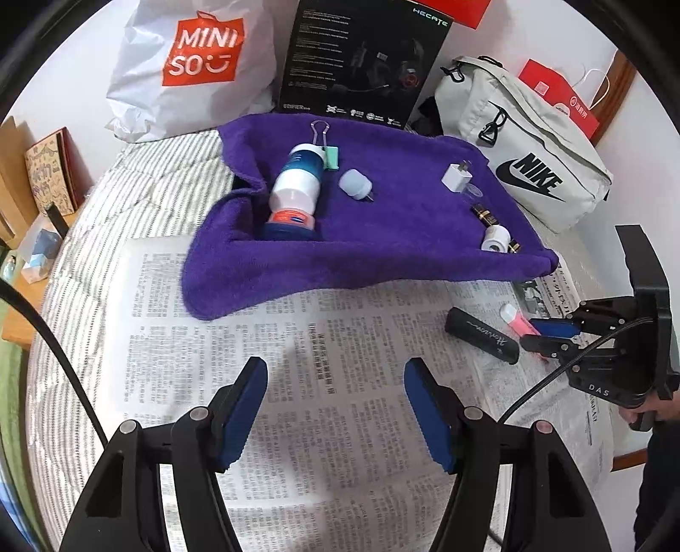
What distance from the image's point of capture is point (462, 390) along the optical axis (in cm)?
16.8

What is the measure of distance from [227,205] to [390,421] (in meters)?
0.175

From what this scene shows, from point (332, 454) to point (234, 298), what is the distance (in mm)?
111

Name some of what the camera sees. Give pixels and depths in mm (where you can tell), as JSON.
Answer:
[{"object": "black Hecate box", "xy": [361, 64]}, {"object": "Miniso bag", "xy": [191, 64]}, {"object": "newspaper", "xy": [319, 382], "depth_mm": 152}]

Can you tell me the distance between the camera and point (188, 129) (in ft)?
0.813

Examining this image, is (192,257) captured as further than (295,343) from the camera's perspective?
No

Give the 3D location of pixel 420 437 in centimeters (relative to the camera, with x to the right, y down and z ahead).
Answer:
(5.4, 9.1, 14.4)

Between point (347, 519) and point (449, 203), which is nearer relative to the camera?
point (347, 519)

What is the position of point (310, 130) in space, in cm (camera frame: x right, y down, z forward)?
(-3.0, -19.2, 25.9)

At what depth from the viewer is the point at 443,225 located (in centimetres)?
25.0

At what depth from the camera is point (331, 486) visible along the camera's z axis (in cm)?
11.9

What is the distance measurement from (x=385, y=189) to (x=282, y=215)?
13.1 centimetres

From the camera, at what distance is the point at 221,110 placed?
0.241 m

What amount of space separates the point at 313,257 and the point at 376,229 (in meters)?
0.088

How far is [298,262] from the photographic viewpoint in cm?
15.9

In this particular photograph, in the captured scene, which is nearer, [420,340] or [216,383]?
[216,383]

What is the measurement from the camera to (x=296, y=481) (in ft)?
0.384

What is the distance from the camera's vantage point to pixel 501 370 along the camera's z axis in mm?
184
